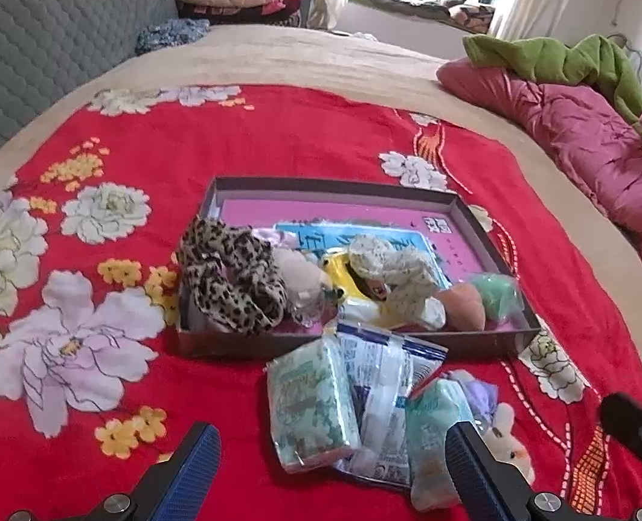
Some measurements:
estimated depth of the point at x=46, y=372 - 21 cm
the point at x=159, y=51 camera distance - 101 cm
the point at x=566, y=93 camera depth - 83 cm
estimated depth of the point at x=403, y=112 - 69 cm
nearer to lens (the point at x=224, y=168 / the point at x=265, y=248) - The point at x=265, y=248
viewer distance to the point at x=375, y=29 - 245 cm
